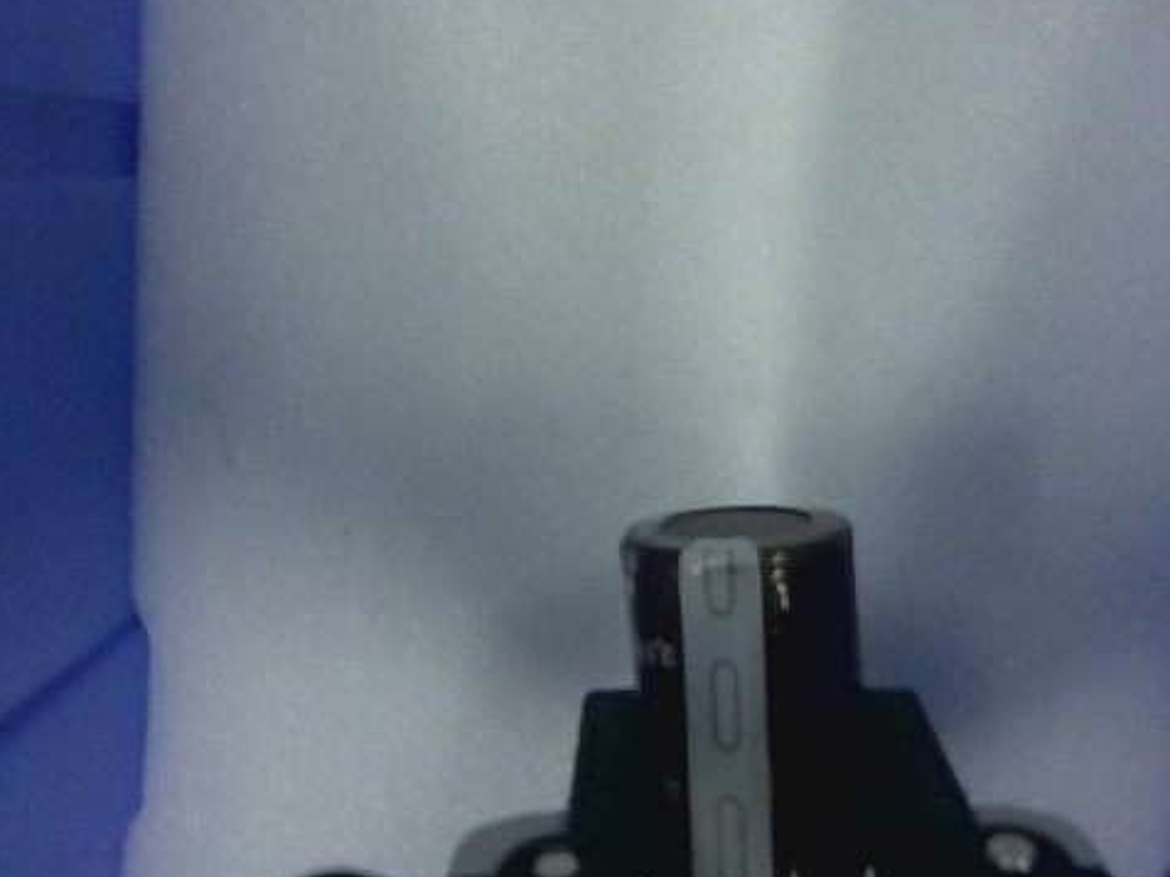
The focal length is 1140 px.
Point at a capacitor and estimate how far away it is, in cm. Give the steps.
Location: (738, 590)
Endpoints: (646, 725), (857, 713)
Span in the image = sqrt((857 - 646)^2 + (725 - 713)^2) = 211 px
Physical span ≈ 2.6 cm
Distance from the camera = focal length * physical span / span in the image = 1140 * 2.6 / 211 = 14.0 cm
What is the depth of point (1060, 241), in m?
0.193
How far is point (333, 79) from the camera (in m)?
0.192
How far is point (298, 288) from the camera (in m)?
0.197
